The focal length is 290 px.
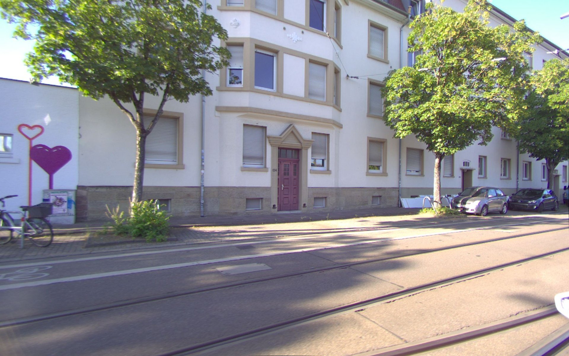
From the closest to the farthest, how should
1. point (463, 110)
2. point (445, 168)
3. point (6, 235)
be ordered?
1. point (6, 235)
2. point (463, 110)
3. point (445, 168)

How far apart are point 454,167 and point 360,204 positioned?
9393mm

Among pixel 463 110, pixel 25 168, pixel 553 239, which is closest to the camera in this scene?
pixel 553 239

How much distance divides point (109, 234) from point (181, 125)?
16.1 feet

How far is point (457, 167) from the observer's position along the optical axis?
20.8 metres

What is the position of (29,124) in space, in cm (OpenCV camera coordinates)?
(-783, -164, 889)

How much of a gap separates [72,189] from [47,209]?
327 centimetres

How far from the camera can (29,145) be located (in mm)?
8860

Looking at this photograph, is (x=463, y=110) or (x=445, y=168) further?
(x=445, y=168)

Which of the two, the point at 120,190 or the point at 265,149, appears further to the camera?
the point at 265,149

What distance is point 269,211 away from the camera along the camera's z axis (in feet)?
41.6

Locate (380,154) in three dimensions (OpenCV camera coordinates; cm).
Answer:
(546, -144, 1700)

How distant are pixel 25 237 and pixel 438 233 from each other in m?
10.9

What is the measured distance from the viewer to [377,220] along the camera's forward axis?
40.5 ft

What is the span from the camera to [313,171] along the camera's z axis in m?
13.9

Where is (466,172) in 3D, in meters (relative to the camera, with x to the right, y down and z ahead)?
(13.44, -0.57, 21.74)

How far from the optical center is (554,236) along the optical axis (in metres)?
8.60

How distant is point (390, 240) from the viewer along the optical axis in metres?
7.76

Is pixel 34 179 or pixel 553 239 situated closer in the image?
pixel 553 239

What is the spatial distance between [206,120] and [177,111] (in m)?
1.13

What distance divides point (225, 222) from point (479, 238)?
25.7ft

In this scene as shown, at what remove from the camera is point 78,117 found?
31.2ft

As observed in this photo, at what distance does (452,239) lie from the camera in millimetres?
8107
